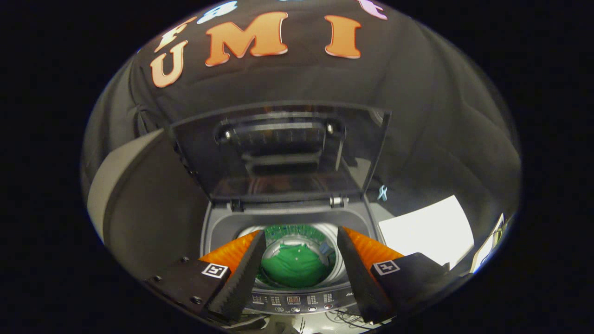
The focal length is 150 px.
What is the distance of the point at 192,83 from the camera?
474 mm

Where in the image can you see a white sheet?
(426,232)

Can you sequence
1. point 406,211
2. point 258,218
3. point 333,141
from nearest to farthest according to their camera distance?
1. point 333,141
2. point 258,218
3. point 406,211

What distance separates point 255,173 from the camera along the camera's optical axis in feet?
0.893

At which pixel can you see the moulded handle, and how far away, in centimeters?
(278, 134), 22.7 centimeters

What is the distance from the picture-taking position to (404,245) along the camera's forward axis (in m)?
0.301

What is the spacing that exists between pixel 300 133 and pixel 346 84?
1.795ft

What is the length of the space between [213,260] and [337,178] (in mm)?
257

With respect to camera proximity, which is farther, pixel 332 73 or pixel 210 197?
pixel 332 73

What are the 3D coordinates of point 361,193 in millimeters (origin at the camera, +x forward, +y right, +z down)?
(317, 135, 52)

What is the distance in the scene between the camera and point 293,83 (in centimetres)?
55.4

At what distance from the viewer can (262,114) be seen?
20.2cm

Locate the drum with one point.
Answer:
(297, 236)

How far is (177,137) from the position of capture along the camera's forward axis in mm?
200

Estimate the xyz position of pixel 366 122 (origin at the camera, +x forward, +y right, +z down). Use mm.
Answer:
(216, 107, -94)

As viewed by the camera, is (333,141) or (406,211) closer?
(333,141)

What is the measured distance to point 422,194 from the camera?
82.4cm

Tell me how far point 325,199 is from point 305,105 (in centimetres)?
21.9

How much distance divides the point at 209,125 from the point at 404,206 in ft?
4.171

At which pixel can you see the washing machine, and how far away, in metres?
[218,232], 0.274 metres

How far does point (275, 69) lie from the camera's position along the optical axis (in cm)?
49.5

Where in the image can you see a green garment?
(295,269)

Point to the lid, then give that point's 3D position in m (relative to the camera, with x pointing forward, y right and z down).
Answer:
(278, 153), at (0.249, -0.037, -0.038)
